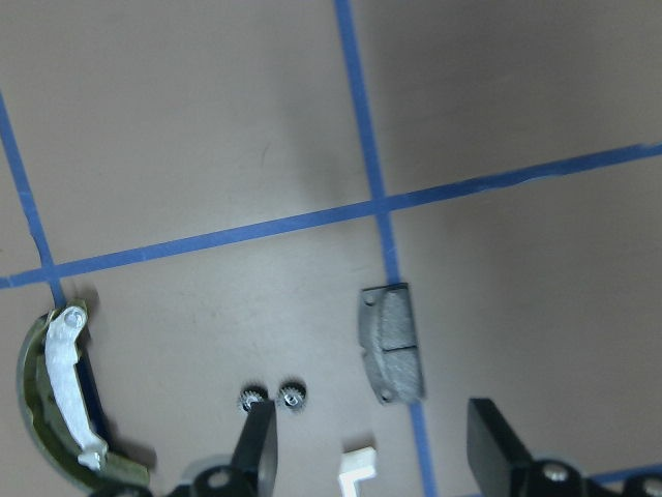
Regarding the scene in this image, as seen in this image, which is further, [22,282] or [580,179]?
[22,282]

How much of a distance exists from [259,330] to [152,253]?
94 mm

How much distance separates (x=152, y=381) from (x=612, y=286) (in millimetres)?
341

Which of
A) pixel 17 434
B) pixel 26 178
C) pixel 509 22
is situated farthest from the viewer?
pixel 17 434

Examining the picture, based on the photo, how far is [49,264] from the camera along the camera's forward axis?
0.34 metres

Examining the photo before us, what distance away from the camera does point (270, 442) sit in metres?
0.14

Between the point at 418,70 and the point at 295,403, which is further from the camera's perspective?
the point at 295,403

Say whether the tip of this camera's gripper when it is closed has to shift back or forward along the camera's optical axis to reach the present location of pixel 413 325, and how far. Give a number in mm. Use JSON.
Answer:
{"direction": "forward", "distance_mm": 177}

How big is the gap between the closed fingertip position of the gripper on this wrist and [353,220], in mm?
190

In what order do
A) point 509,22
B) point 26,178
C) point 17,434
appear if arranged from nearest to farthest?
point 509,22 → point 26,178 → point 17,434

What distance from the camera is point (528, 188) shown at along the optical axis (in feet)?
1.07

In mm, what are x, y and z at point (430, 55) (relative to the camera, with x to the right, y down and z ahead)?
(63, -127, 312)

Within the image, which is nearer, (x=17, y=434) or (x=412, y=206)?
(x=412, y=206)

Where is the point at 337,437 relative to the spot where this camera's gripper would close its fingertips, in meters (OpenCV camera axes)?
(-0.009, 0.085, 0.205)

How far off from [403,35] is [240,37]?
0.11 meters

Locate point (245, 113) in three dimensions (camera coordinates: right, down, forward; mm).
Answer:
(-59, -92, 322)

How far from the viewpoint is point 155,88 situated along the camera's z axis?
1.052ft

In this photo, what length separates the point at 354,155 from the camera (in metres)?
0.33

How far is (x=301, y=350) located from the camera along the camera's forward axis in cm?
35.3

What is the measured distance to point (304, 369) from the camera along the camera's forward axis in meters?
0.35

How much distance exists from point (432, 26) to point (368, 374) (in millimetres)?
241

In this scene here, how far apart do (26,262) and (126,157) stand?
10.8 cm

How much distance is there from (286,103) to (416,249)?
13.3cm

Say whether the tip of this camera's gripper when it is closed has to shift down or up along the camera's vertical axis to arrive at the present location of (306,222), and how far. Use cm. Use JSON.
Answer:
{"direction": "up", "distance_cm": 7.7}

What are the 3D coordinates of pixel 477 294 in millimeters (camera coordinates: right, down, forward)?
(102, 31, 341)

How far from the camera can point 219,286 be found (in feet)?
1.13

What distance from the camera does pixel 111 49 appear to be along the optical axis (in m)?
0.32
